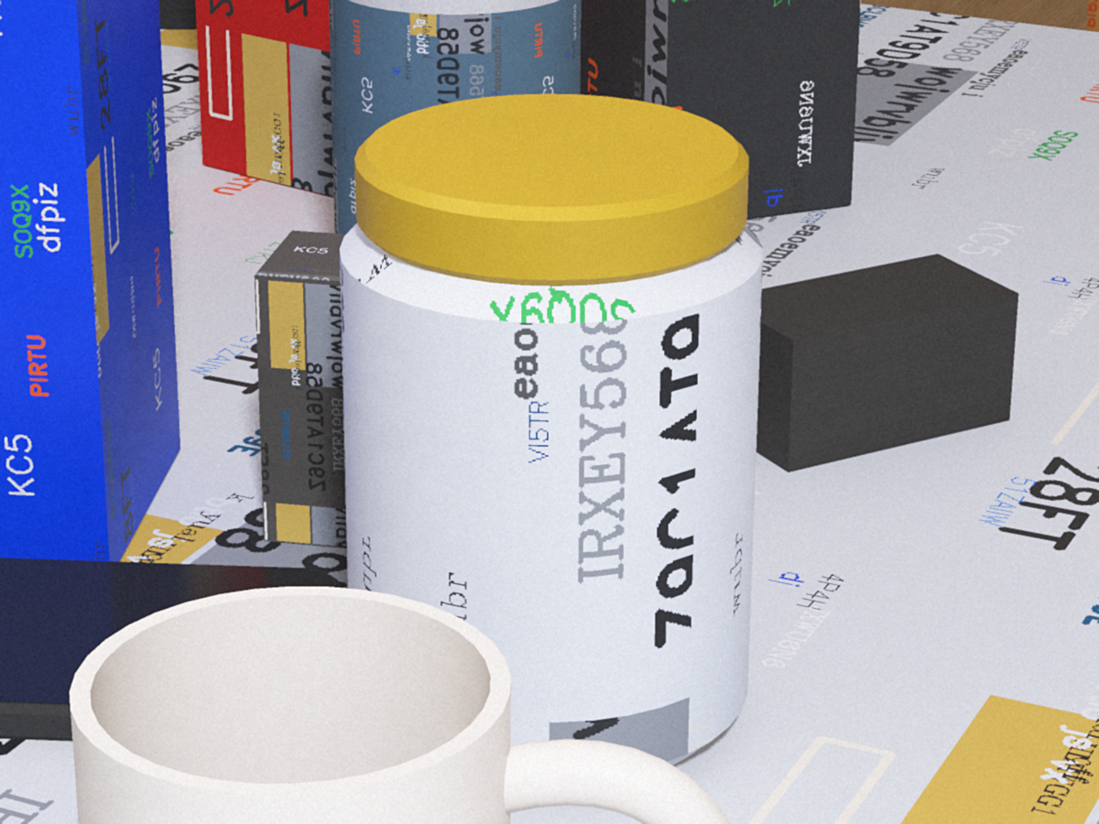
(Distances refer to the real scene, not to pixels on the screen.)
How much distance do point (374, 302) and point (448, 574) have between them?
5.3cm

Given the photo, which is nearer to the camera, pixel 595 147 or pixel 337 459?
pixel 595 147

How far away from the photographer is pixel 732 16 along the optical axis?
84.4 centimetres

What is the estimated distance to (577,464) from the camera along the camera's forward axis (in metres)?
0.526

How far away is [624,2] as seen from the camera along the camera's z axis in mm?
864

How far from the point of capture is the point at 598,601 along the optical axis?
0.538m

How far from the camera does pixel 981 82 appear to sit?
3.306 feet

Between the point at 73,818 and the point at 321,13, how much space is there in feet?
1.227

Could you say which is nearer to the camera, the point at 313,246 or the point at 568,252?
the point at 568,252

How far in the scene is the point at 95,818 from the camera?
425 mm

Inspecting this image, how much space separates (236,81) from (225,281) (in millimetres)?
100

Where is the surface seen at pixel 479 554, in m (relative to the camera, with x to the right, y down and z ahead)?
(-0.013, 0.026, 0.535)

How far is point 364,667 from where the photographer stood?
1.536 feet

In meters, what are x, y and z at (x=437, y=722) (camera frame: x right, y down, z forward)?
(-0.018, 0.050, 0.464)

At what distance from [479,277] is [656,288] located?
0.032 m

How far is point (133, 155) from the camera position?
0.647 m

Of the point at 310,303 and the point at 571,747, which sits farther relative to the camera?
the point at 310,303
